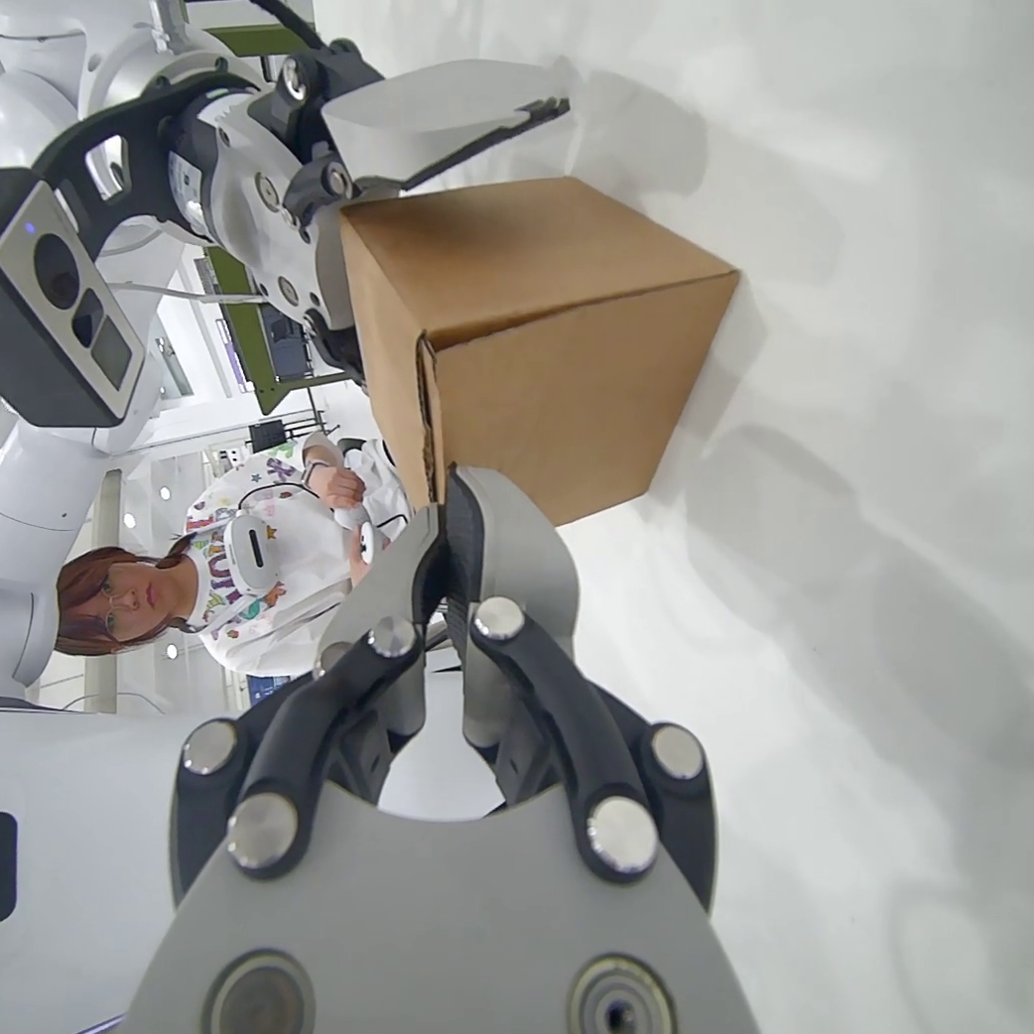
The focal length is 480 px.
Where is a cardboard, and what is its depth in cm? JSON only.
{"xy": [539, 328], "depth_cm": 9.9}
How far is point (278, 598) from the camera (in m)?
0.89
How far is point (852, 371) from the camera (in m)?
0.09
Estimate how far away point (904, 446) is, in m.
0.09
